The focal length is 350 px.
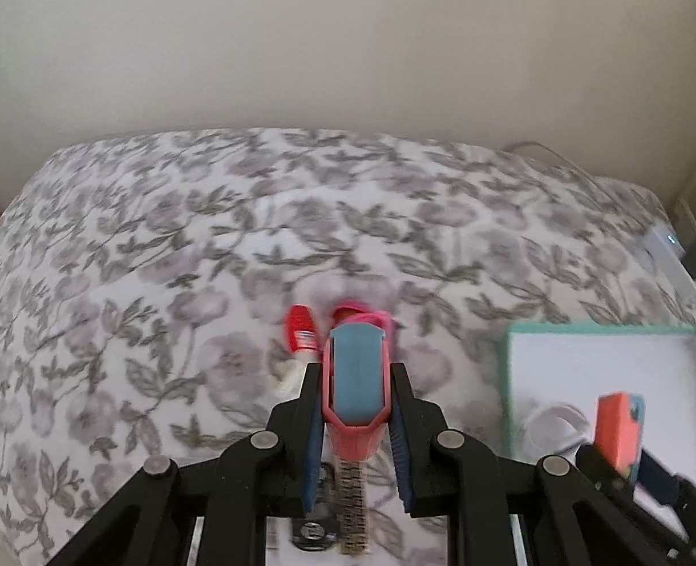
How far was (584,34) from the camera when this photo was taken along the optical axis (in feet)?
0.999

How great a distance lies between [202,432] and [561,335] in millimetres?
325

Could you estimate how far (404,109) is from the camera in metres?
0.469

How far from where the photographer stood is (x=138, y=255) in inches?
14.49

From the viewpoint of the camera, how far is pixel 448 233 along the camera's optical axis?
1.179 ft

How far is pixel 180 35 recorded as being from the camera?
0.408 meters

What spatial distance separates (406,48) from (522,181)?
24.1 centimetres

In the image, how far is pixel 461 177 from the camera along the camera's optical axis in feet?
1.379

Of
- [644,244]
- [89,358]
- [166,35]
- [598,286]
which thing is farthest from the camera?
[166,35]

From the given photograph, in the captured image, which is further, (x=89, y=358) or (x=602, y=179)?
(x=602, y=179)

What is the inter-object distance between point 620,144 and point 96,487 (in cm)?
80.9

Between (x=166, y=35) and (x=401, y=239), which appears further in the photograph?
(x=166, y=35)

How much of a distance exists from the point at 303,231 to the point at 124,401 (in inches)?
10.00

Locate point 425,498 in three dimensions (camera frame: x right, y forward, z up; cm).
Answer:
(1.6, 6.2, -4.5)

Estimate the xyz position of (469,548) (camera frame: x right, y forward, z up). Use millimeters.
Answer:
(20, 43, -44)

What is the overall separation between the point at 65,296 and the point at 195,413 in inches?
10.07

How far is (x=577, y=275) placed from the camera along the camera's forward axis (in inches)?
12.96

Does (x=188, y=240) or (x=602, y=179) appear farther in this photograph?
(x=602, y=179)

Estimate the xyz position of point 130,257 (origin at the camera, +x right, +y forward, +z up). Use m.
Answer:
(-0.263, 0.366, 0.031)

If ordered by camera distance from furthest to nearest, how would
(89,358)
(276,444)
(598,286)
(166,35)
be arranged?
(166,35), (598,286), (89,358), (276,444)

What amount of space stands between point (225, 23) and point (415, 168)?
36.3 centimetres

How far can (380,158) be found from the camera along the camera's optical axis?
44.5cm

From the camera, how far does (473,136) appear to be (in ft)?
1.563
